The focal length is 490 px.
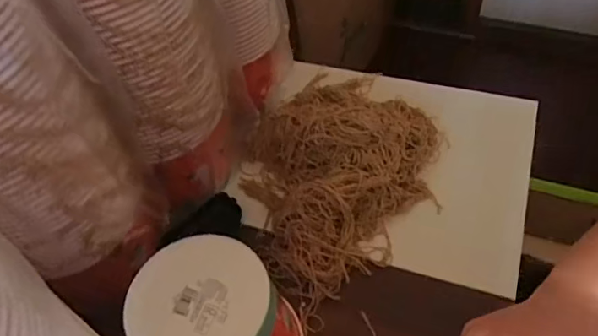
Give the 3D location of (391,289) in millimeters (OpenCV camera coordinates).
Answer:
(110, 146, 579)

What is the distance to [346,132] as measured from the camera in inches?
25.30

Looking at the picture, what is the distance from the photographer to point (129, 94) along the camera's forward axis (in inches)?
19.03

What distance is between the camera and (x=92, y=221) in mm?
456

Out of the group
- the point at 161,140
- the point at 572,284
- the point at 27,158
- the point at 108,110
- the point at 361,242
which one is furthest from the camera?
the point at 361,242

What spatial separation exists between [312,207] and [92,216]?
10.19 inches

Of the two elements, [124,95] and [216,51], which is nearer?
[124,95]

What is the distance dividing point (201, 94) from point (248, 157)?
7.41 inches

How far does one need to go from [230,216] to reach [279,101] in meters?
0.239

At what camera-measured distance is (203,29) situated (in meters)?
0.515

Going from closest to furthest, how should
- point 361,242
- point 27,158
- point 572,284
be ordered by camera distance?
point 572,284 < point 27,158 < point 361,242

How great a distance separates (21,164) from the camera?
374mm

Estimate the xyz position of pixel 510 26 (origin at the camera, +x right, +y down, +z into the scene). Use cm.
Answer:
(89.1, -59.6, 204.5)

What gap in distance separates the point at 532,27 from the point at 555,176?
668mm

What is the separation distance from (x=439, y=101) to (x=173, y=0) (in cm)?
46.7

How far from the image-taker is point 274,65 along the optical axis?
2.455 feet

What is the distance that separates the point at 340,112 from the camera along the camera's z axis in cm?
65.9

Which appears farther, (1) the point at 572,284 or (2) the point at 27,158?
(2) the point at 27,158

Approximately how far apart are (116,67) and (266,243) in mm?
298

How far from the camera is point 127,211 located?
47.9 cm

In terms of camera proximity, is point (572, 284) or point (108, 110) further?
point (108, 110)

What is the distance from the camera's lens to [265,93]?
0.755 meters

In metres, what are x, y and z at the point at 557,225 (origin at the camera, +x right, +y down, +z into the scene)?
(0.494, 0.111, 0.929)
